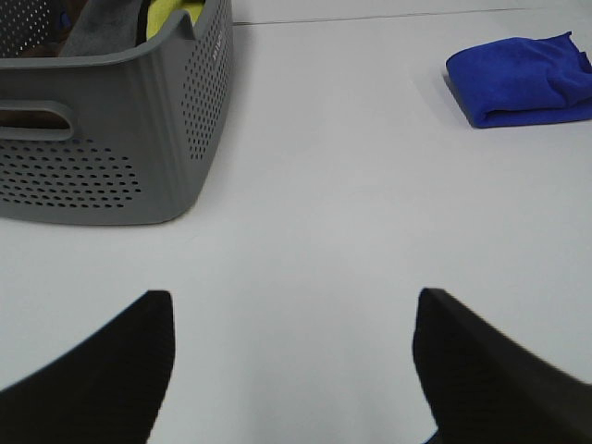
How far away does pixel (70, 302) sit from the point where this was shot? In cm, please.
Maybe 39.3 cm.
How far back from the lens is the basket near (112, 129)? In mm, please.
The depth is 342 mm.
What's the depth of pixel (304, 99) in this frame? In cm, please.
Maybe 57.7 cm.
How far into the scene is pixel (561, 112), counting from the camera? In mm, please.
Around 552 mm.
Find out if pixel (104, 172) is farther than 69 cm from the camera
no
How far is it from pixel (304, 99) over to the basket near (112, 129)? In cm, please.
Just about 28.8 cm.
